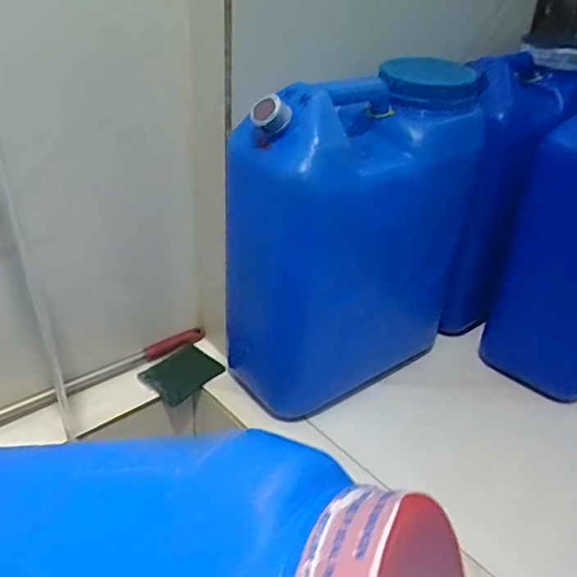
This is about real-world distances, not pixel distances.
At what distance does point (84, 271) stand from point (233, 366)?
0.24 metres

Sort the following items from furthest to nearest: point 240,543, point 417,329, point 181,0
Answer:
point 417,329
point 181,0
point 240,543

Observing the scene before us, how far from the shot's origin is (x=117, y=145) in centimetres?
75.4

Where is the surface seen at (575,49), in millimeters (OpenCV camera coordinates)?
(462, -385, 939)

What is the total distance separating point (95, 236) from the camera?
0.80 meters

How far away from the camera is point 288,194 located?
2.066 feet

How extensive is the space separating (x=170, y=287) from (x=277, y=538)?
2.190ft

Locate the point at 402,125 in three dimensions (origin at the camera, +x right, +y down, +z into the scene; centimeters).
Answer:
(13.5, -19.4, 69.4)

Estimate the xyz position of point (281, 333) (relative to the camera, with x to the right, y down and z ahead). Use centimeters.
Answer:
(-0.9, 5.5, 71.4)

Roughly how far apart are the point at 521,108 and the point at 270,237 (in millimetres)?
413

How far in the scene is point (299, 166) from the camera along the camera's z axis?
60.5 centimetres

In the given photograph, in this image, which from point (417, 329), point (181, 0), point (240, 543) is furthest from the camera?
point (417, 329)

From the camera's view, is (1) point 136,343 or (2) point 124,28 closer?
(2) point 124,28

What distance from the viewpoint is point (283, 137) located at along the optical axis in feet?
2.00

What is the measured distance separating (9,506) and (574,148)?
0.77 meters

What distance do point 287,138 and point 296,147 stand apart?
0.01 m

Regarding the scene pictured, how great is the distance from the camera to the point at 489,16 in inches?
35.99

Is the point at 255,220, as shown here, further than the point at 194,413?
No

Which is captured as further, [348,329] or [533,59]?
[533,59]

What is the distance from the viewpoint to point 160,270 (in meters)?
0.83

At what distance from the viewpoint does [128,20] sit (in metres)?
0.68

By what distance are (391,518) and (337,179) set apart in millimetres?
459

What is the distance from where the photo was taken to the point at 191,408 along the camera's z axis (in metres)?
0.88
